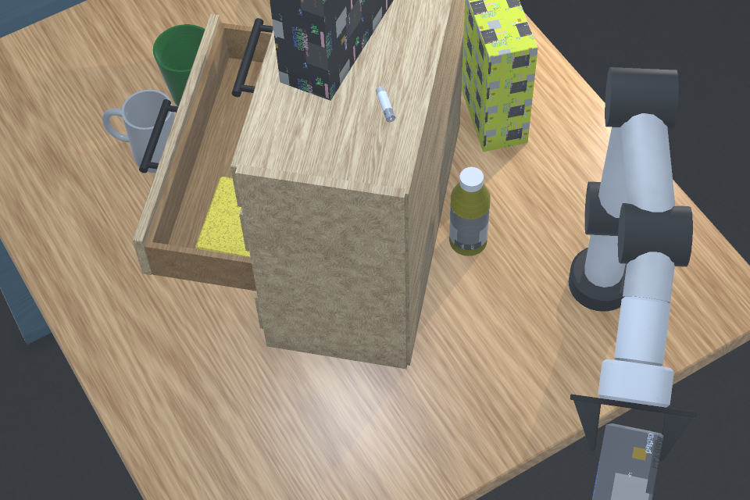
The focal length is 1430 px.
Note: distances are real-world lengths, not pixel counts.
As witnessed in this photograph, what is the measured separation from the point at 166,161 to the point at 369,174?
0.367 meters

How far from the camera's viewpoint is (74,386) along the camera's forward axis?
9.450 ft

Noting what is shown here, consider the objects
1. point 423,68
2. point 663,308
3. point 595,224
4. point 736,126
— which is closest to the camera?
point 663,308

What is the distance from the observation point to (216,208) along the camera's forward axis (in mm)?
1795

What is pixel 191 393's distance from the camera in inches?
71.50

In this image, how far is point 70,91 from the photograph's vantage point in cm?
208.9

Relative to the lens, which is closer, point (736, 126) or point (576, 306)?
point (576, 306)

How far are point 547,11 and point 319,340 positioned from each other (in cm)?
179.1

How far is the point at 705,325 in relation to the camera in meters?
1.851

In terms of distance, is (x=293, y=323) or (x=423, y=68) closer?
(x=423, y=68)

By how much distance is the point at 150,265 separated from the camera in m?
1.773

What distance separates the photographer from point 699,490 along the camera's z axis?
2.726 m

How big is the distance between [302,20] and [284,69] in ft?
0.320

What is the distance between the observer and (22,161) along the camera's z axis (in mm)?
2023

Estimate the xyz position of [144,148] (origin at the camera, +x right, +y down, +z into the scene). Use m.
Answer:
(-0.315, -0.139, 1.958)

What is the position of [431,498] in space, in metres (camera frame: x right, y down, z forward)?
(0.068, 0.300, 1.731)

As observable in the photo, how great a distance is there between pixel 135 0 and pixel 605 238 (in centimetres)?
85.9

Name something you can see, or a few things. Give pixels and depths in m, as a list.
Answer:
- box [498, 71]: 1.870 m
- mug [137, 122]: 2.000 m
